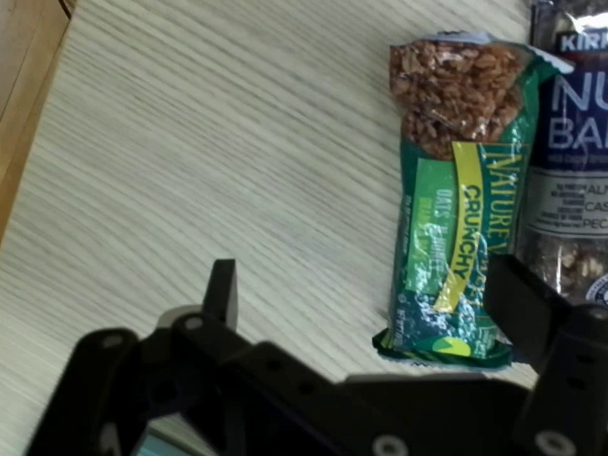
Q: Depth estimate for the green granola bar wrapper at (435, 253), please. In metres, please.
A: 0.174 metres
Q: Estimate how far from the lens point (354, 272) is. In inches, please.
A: 8.2 inches
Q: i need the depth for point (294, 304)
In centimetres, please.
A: 21.9 centimetres
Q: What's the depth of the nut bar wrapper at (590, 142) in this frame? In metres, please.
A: 0.159 metres
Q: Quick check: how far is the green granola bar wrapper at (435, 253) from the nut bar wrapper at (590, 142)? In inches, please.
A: 2.4 inches
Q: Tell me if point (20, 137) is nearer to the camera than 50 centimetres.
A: No
